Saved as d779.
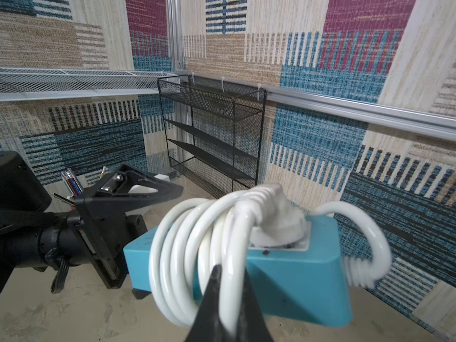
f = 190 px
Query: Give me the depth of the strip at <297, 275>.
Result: 3.8 inches
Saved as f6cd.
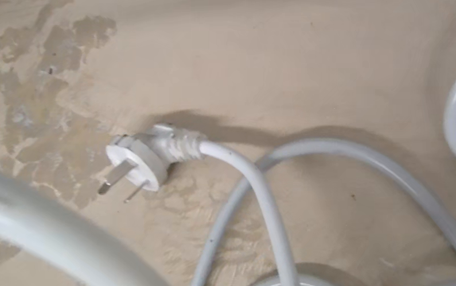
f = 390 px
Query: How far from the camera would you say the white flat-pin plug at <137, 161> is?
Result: 8.0 inches
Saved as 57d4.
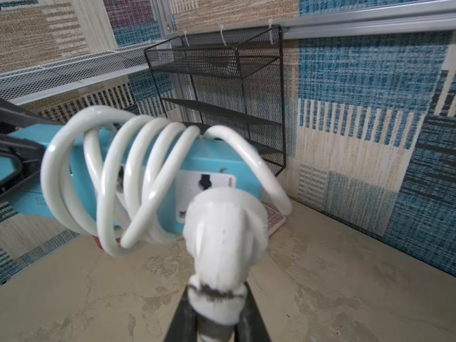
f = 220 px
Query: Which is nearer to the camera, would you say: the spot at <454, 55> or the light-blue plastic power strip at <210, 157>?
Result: the light-blue plastic power strip at <210, 157>
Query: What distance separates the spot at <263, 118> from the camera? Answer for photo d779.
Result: 20.2 inches
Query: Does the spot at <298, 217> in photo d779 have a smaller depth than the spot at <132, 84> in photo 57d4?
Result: yes
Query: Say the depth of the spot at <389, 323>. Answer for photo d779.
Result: 16.1 inches
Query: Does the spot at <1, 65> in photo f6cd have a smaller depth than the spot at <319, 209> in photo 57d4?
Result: yes
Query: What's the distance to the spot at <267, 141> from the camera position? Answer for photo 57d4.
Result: 23.0 inches
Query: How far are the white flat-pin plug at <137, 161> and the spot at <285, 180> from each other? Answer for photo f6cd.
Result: 3.1 inches
